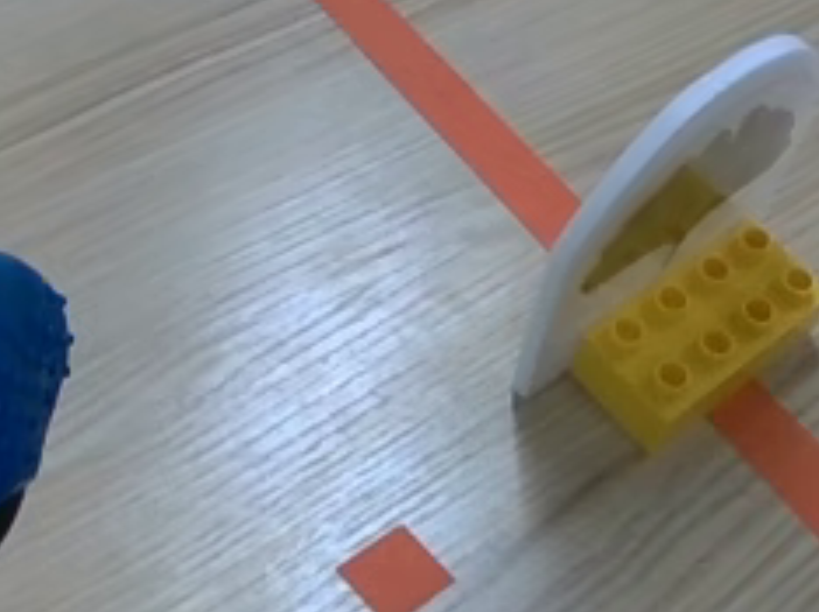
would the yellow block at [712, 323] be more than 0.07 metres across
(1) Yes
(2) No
(2) No

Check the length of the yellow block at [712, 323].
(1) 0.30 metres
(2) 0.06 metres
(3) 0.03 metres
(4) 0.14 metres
(2) 0.06 metres

